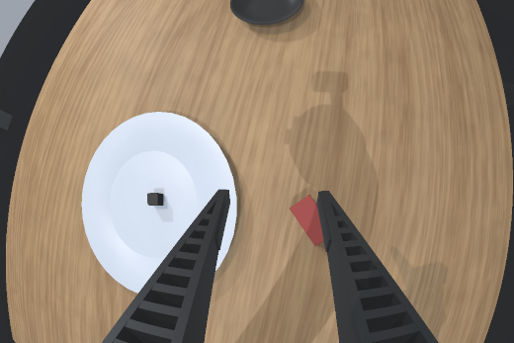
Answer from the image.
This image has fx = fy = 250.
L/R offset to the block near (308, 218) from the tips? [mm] 38 mm right
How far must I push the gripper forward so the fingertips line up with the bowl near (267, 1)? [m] 0.396 m
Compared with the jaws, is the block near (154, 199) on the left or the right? left
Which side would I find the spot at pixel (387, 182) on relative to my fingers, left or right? right
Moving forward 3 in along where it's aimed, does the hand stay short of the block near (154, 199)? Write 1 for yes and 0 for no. 1
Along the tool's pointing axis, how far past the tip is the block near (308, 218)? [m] 0.125 m
